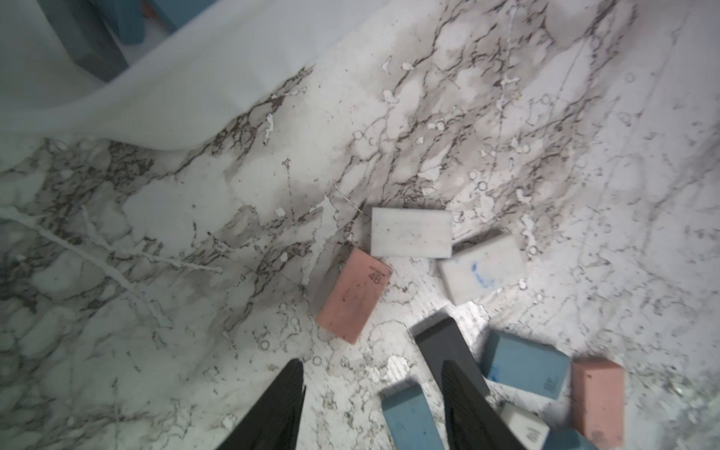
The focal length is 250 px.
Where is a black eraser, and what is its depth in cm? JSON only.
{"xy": [444, 347], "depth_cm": 13.6}
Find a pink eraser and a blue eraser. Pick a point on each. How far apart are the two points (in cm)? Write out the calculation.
Pink eraser: pixel (353, 296), depth ≈ 13.1 cm
Blue eraser: pixel (409, 416), depth ≈ 13.6 cm
Offset across the image ≈ 6.9 cm
Depth offset = 13.6 − 13.1 = 0.5 cm
Total distance = √(offset across the image² + depth offset²) = √(6.9² + 0.5²) = 6.9 cm
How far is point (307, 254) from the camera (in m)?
0.137
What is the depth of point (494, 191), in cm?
14.3
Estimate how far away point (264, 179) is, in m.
0.133
